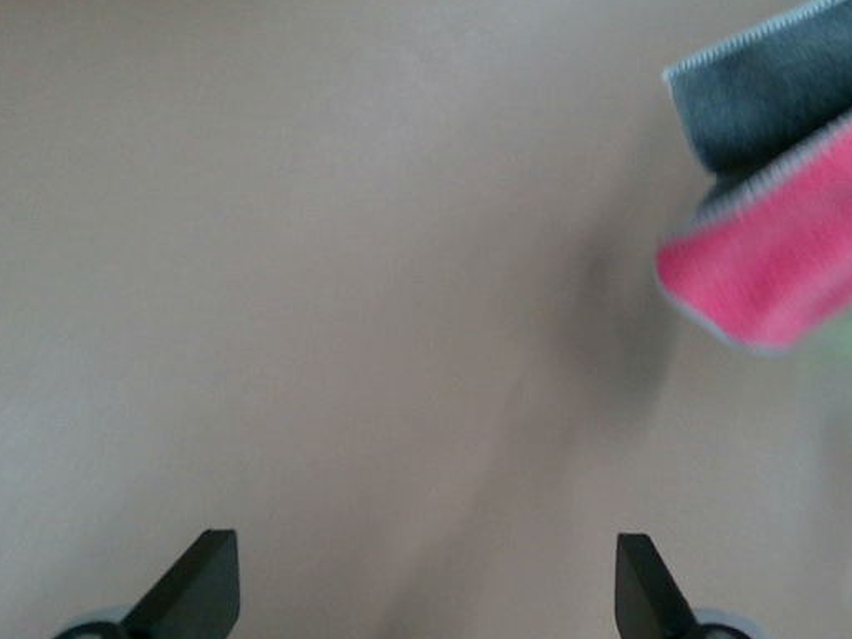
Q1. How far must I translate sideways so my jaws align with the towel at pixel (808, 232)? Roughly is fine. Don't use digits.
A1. right sixteen centimetres

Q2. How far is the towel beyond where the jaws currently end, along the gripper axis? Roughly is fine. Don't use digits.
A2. twelve centimetres

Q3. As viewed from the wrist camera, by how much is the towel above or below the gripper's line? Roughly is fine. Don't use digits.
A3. up eight centimetres

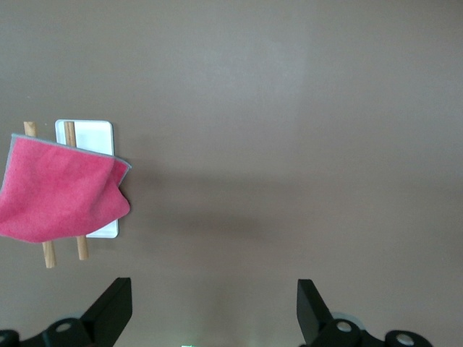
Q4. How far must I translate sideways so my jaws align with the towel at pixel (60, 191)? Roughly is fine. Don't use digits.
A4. left twenty-seven centimetres

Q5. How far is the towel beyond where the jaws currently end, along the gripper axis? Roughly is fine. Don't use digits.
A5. twenty-eight centimetres

